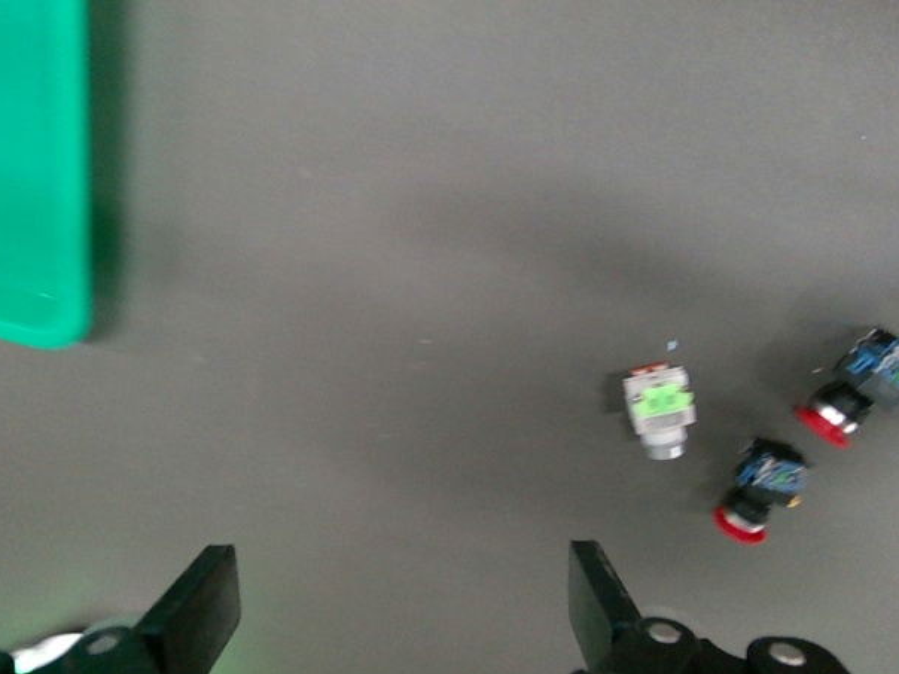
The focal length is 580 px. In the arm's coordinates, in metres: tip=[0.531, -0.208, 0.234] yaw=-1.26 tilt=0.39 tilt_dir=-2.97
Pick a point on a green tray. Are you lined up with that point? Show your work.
Green tray: at (26, 186)
Going straight down, the gripper lands at: (445, 289)
Gap right in the picture ~ -0.261 m
Gap up in the picture ~ 0.069 m
Picture right, in the arm's axes = (cos(yaw), sin(yaw)) = (cos(-1.26), sin(-1.26)) = (0.306, -0.952)
Picture up, in the arm's axes = (-sin(yaw), cos(yaw)) = (0.952, 0.306)
Move = gap right * picture right + gap up * picture up = -0.261 * (0.306, -0.952) + 0.069 * (0.952, 0.306) = (-0.014, 0.270) m
New position = tip + move = (0.531, -0.208) + (-0.014, 0.270) = (0.517, 0.062) m
Distance to move = sqrt((-0.014)**2 + 0.270**2) = 0.270 m
Lined up (within 0.02 m)? 0.270 >= 0.02, so no
